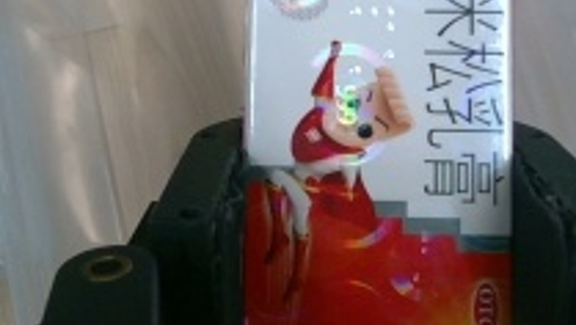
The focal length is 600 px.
Tell me the distance from the camera to the carton at (376, 72). Answer in a sentence.
=> From the lens, the carton at (376, 72) is about 0.089 m away.
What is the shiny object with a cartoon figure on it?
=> It is a box of cream with Chinese writing on it.
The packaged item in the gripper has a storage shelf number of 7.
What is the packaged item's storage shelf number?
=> Shelf number 7
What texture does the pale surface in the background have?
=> A light wood grain
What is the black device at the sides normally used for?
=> Gripping and holding objects
